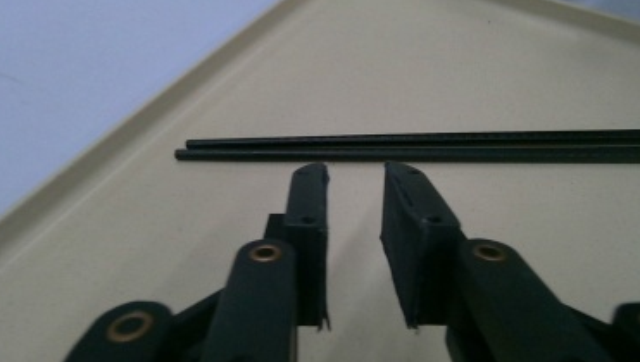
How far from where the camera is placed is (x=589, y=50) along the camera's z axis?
0.656 ft

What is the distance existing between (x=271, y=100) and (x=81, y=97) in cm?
9.9

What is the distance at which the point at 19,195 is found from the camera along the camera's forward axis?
158mm

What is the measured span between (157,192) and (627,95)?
22.4 cm

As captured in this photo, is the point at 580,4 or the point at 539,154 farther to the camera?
the point at 580,4

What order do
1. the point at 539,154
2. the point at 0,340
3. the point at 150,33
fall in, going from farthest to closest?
the point at 150,33 → the point at 539,154 → the point at 0,340

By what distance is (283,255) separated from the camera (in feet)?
0.24

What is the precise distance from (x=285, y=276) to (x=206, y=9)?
0.702 feet

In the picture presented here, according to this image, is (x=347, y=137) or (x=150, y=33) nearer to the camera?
(x=347, y=137)

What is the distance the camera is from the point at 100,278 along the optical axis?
0.14 metres

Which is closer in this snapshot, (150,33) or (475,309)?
(475,309)

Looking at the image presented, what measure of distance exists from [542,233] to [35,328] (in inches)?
7.37

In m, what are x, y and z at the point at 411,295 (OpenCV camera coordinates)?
(0.020, 0.025, 0.082)

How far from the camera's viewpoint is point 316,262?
0.260 ft

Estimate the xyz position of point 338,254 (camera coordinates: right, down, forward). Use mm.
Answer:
(7, 27, 142)

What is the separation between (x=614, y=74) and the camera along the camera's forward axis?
0.623 feet

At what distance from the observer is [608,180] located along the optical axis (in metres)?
0.16

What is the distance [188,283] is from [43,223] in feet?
0.22

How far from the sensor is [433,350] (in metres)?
0.12

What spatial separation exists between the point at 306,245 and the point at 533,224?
0.11 meters

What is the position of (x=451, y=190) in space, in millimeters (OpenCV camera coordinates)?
(54, 4, 156)

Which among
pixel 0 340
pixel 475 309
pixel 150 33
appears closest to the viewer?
pixel 475 309

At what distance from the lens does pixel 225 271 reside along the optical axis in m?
0.14
